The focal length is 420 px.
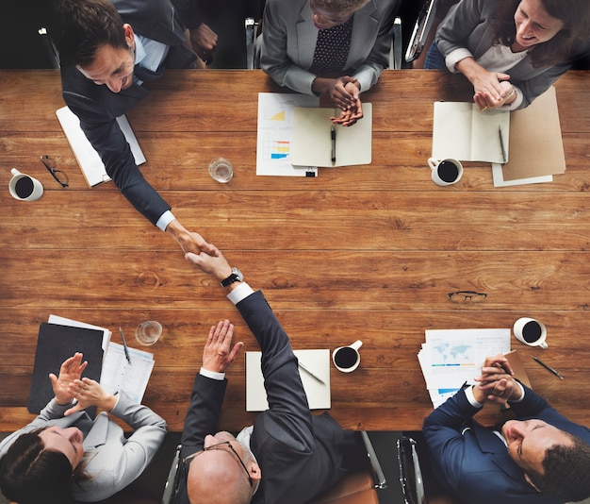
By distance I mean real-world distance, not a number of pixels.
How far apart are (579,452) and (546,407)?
0.17m

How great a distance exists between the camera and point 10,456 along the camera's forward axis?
1479mm

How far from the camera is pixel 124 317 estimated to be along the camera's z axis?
5.49ft

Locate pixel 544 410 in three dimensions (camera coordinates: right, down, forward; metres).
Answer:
(0.97, 0.61, 1.61)

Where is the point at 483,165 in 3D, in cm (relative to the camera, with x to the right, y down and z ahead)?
(78, -36, 171)

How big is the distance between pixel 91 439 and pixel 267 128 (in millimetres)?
1413

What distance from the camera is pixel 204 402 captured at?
1.56m

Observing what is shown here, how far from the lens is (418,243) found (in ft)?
5.57

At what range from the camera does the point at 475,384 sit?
160 centimetres

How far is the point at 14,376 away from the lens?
65.2 inches

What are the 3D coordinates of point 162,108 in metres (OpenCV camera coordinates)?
(-0.55, -0.60, 1.73)

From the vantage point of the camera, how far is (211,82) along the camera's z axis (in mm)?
1739

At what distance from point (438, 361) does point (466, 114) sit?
40.2 inches

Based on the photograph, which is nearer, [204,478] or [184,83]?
[204,478]

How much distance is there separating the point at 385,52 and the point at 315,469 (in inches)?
67.3

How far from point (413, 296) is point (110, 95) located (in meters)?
1.40

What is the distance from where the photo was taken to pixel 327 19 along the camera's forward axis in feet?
4.83

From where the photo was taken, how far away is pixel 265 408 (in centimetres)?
164

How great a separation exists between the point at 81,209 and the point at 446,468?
5.81 ft

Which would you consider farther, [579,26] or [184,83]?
[184,83]
